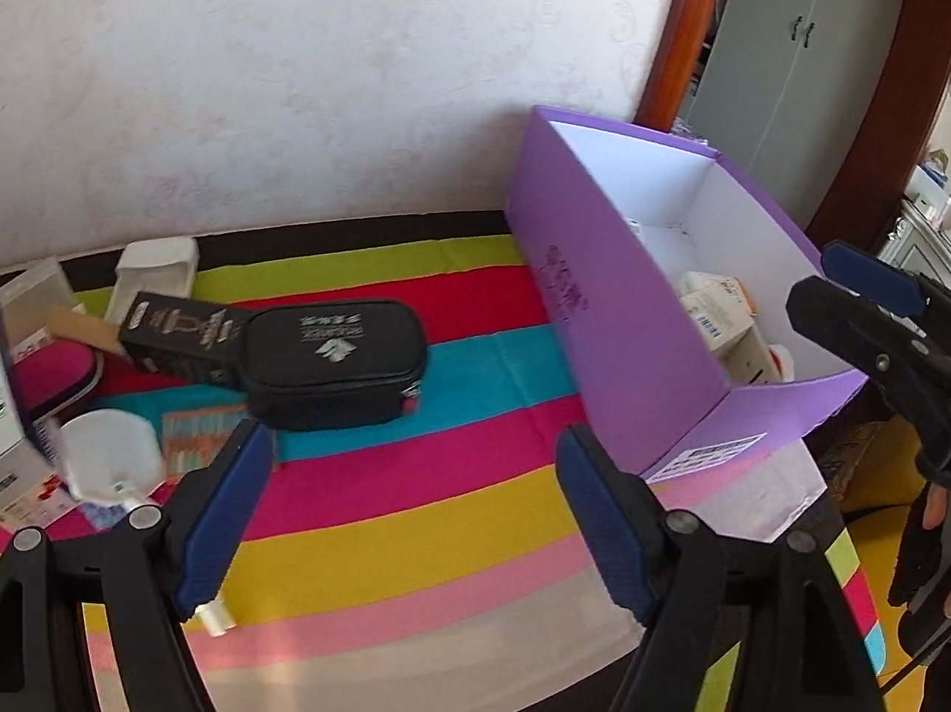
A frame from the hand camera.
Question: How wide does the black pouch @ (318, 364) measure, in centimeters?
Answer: 9.4

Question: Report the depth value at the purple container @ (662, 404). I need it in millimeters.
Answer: 201

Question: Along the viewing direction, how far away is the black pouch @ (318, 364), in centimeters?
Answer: 21.8

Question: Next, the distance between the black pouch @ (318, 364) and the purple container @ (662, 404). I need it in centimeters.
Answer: 17.4

